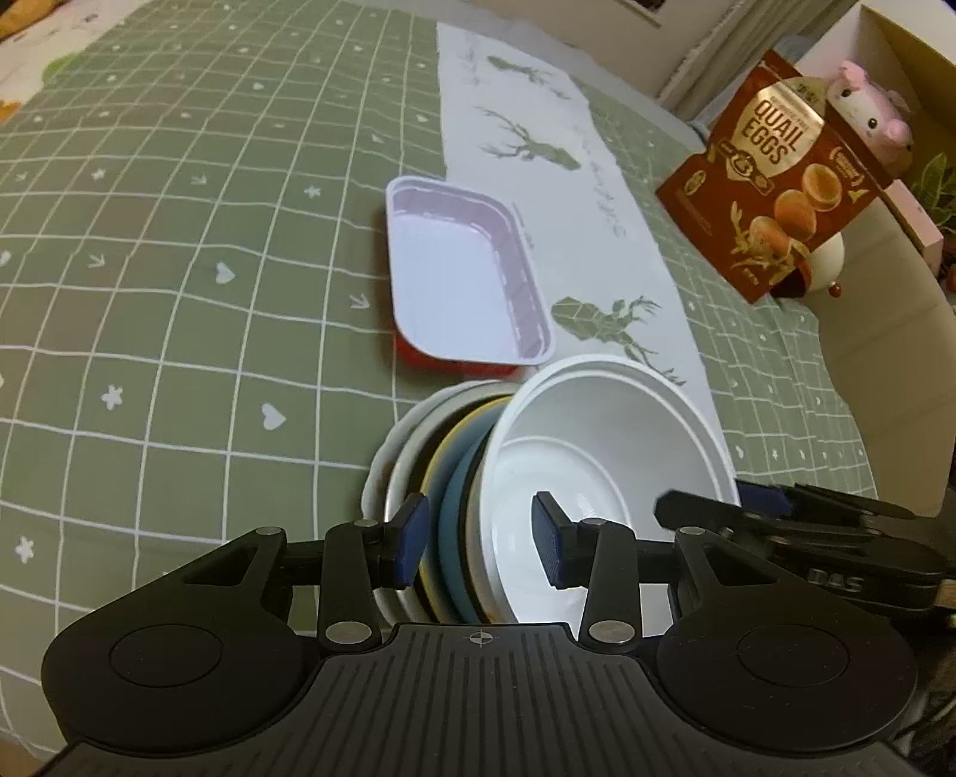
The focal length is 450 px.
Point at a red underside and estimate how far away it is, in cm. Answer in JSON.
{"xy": [448, 366], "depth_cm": 28.9}
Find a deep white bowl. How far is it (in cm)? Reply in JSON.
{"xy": [597, 443], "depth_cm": 20.5}
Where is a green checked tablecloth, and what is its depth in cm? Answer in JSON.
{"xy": [178, 299], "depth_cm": 23.2}
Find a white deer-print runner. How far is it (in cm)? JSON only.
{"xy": [568, 197], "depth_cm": 49.6}
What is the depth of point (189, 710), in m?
0.04
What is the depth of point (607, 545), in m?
0.09
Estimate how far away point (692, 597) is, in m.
0.07
